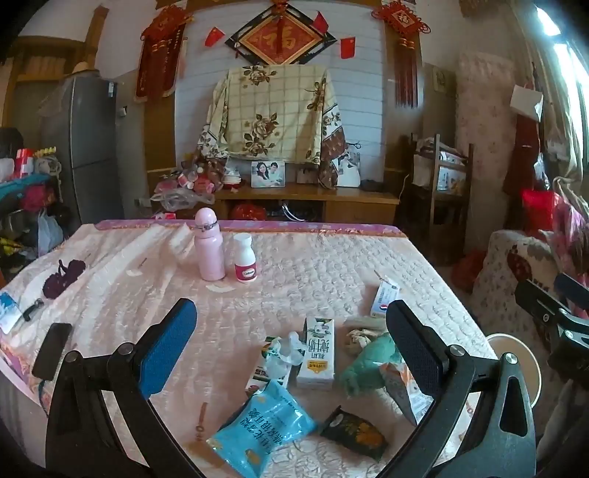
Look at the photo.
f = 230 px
How far away from the viewer does the spot at pixel <161, 257> sit in mm? Tell me briefly.
Answer:
Roughly 582 mm.
Range to the spot at pixel <136, 349> in mm? Tell me briefly.
Answer:
Somewhere near 61 mm.
Could you tell me how far apart the spot at pixel <334, 258> and the spot at pixel <247, 92> really are in mm? Tell me briefly.
Answer:
Somewhere around 1413 mm.
Is the spot at pixel <137, 79> nearer than 3000 mm to the camera or not? Reply YES or NO.
Answer:
YES
Where along the depth axis is the spot at pixel <116, 273>, counting from the camera in mm? Answer in a sentence.
Answer:
It's 483 mm away.
